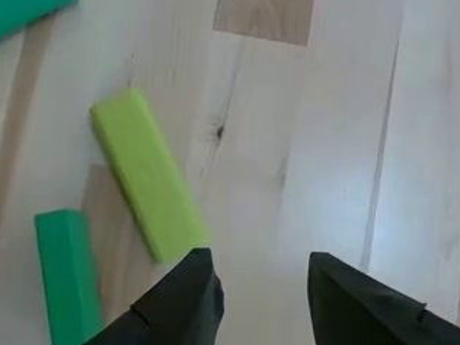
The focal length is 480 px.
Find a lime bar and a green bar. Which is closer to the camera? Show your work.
Lime bar: pixel (149, 172), depth: about 20.3 cm
Green bar: pixel (67, 281), depth: about 18.2 cm
Depths: 18.2 < 20.3
Closer to the camera: green bar
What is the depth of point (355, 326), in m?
0.076
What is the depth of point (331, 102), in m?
0.223
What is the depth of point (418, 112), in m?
0.224
